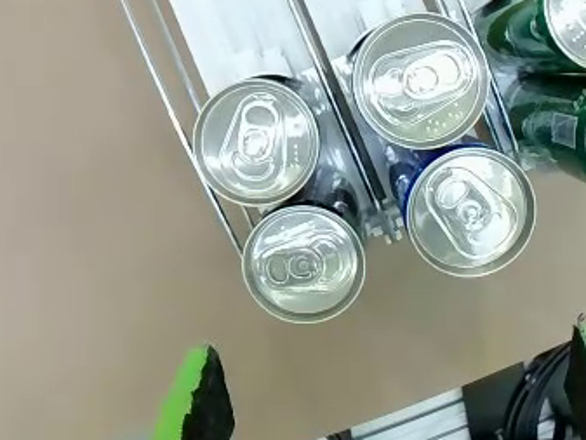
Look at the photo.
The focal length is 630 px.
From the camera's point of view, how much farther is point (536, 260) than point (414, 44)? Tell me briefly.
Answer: 15.8 cm, approximately.
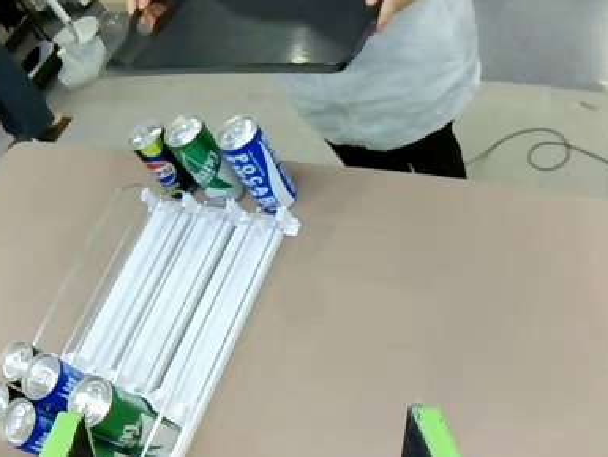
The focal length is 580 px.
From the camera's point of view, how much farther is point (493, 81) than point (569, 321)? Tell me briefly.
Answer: 137.8 cm, approximately.
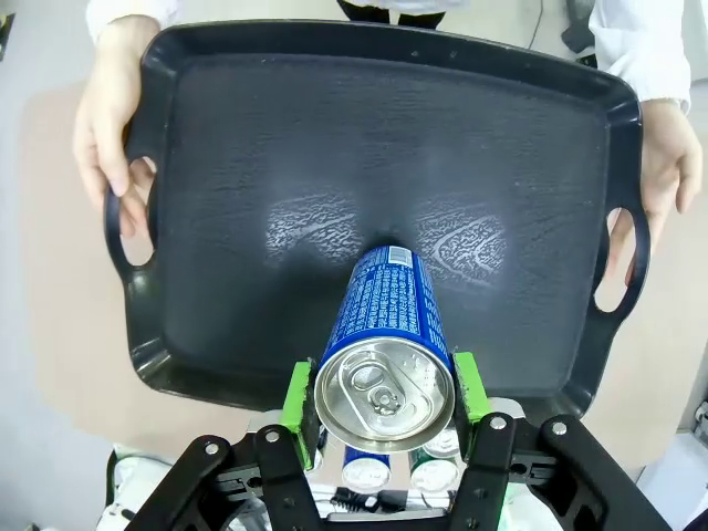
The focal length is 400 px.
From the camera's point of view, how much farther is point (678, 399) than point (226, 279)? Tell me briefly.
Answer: 19.7 cm, approximately.
